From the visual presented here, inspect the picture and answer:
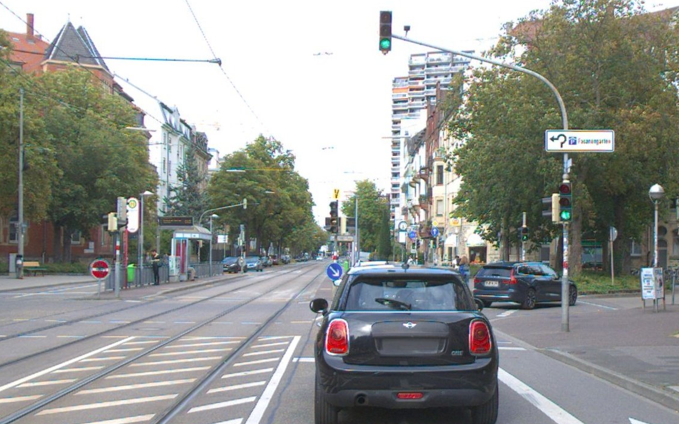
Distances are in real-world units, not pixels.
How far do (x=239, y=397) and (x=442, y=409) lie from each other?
3439mm

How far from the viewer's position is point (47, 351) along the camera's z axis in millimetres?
16604

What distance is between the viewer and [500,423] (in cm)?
845

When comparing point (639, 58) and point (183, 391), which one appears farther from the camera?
point (639, 58)

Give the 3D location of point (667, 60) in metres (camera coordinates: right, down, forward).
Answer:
(13.62, -6.04, 39.82)

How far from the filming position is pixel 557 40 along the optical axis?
136 ft

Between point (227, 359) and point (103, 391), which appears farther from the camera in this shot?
point (227, 359)

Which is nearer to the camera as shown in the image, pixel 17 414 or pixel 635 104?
pixel 17 414

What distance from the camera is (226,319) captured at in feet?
81.2

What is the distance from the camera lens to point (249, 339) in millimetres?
19057

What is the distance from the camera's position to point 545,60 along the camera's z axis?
4203 cm

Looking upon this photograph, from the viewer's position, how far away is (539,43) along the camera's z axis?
41433mm

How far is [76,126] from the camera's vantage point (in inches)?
2772

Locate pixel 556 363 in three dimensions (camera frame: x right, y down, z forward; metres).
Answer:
(3.34, 2.23, 14.79)

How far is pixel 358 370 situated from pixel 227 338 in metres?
11.2

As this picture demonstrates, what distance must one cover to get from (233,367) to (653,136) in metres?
33.9

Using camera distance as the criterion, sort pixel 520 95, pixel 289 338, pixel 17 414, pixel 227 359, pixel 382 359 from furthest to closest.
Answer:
pixel 520 95 → pixel 289 338 → pixel 227 359 → pixel 17 414 → pixel 382 359

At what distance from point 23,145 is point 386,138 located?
20.2 m

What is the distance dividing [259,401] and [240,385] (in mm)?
1315

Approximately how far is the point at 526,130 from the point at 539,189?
17.7ft

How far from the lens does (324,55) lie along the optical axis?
2156 cm

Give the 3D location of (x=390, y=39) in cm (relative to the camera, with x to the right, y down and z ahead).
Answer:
(111, -352, 2101)

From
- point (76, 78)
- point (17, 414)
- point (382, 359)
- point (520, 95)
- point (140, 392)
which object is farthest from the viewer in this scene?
point (76, 78)
